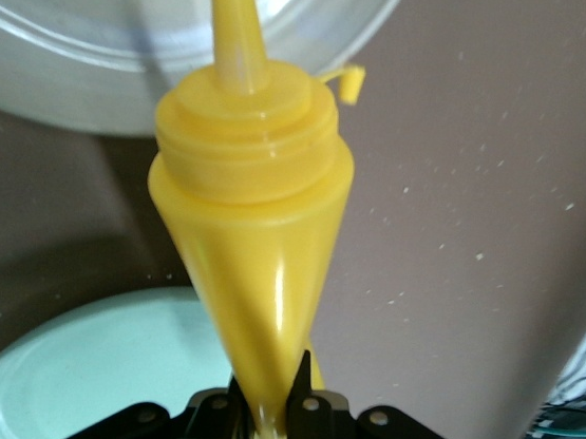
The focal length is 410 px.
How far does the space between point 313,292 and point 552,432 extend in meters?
0.808

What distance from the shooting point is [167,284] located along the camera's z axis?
22.1 centimetres

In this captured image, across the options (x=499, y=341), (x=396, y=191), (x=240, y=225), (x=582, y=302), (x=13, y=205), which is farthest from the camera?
(x=582, y=302)

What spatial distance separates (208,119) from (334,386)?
30.8cm

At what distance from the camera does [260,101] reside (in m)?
0.099

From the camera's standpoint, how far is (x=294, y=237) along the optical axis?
10.6 centimetres

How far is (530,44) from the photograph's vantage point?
8.83 inches

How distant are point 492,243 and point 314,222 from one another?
0.856 feet

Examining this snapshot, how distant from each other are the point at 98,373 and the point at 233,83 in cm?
20.1

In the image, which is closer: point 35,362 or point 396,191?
point 35,362

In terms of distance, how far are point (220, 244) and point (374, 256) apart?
0.187 meters

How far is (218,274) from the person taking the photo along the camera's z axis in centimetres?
10.7

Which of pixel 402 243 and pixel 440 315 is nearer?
pixel 402 243

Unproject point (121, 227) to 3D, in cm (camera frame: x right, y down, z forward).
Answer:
(-8.0, 0.4, 19.2)

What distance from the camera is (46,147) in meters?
0.164

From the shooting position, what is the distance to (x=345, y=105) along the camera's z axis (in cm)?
20.3

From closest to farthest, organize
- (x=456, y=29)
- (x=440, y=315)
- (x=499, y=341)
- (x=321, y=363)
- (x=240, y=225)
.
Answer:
(x=240, y=225) < (x=456, y=29) < (x=321, y=363) < (x=440, y=315) < (x=499, y=341)

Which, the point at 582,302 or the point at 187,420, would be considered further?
the point at 582,302

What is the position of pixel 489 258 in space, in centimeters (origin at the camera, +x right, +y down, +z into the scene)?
(16.0, 3.1, 32.7)

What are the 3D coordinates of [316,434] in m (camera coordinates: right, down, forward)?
(0.006, 0.054, 0.102)

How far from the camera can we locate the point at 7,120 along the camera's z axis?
0.155 m

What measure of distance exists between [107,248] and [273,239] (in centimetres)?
12.4

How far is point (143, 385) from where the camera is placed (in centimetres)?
25.0
